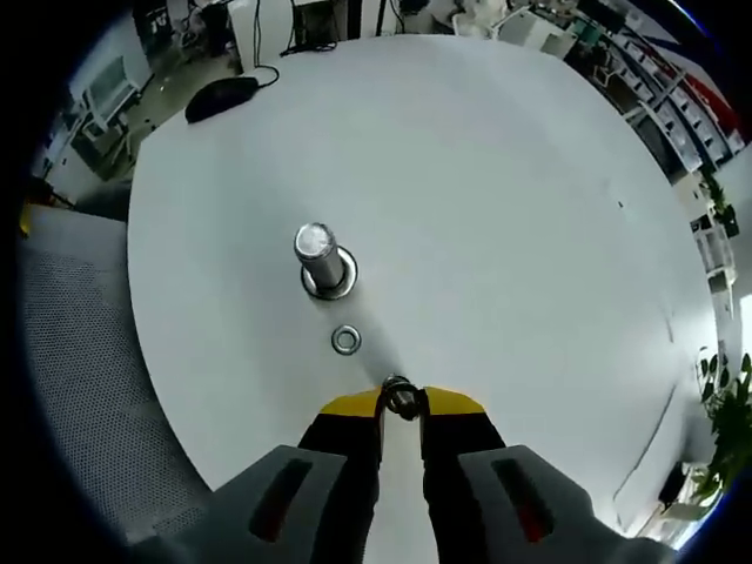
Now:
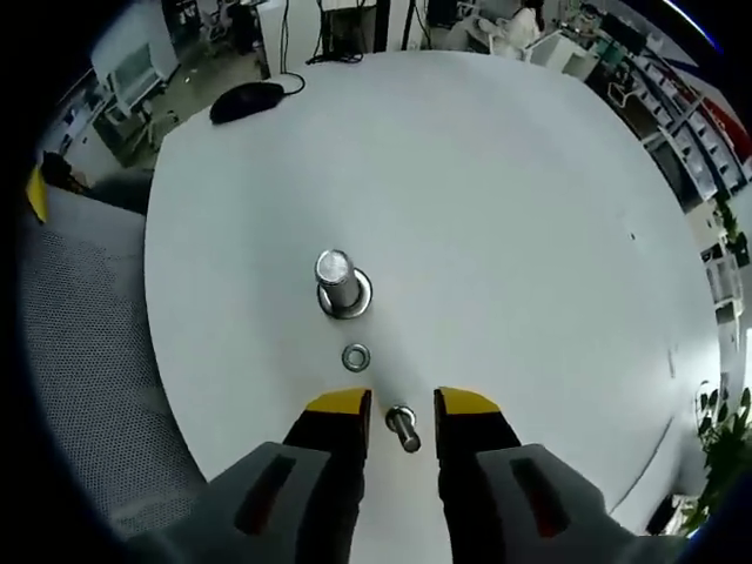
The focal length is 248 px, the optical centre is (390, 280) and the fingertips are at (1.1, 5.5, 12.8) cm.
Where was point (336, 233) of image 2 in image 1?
[316, 216]
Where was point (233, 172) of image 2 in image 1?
[210, 166]
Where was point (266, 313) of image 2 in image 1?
[250, 302]
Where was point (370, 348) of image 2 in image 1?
[359, 329]
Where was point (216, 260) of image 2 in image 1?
[198, 255]
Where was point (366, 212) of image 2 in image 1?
[345, 193]
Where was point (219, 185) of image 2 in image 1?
[197, 180]
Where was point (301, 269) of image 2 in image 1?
[283, 254]
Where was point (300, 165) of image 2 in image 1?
[276, 152]
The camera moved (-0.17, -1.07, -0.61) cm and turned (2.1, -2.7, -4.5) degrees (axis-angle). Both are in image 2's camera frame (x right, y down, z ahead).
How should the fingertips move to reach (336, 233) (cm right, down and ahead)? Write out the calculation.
Same point in image 1: (316, 216)
Lens distortion: too large to triangulate
Estimated depth ≈ 20.0 cm
Right of the camera ≈ -4.4 cm
Down from the camera ≈ -4.0 cm
Offset = (right, down, depth) − fingertips = (-4.4, -4.0, 20.0) − (1.1, 5.5, 12.8) = (-5.5, -9.5, 7.2) cm
Is that point where the fingertips would close? no
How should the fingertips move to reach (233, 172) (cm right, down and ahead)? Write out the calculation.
Same point in image 1: (210, 166)
Lens distortion: too large to triangulate
Estimated depth ≈ 21.1 cm
Right of the camera ≈ -17.1 cm
Down from the camera ≈ -11.8 cm
Offset = (right, down, depth) − fingertips = (-17.1, -11.8, 21.1) − (1.1, 5.5, 12.8) = (-18.2, -17.3, 8.3) cm
Is that point where the fingertips would close? no
